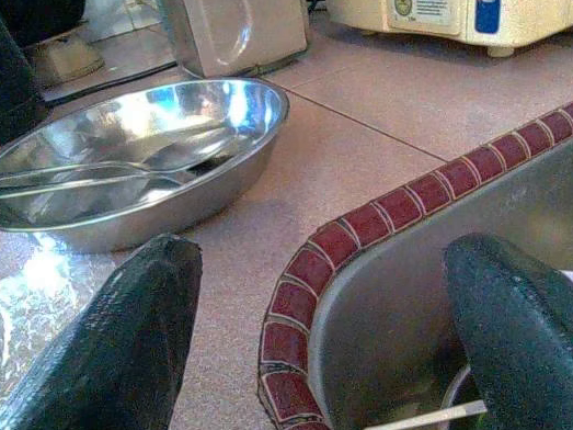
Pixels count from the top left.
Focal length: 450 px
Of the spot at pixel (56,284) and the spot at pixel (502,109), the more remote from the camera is the spot at pixel (502,109).
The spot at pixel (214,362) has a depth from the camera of 15.1 cm.
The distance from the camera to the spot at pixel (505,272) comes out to 7.7 cm.
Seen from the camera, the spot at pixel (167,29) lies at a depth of 43.4 cm.
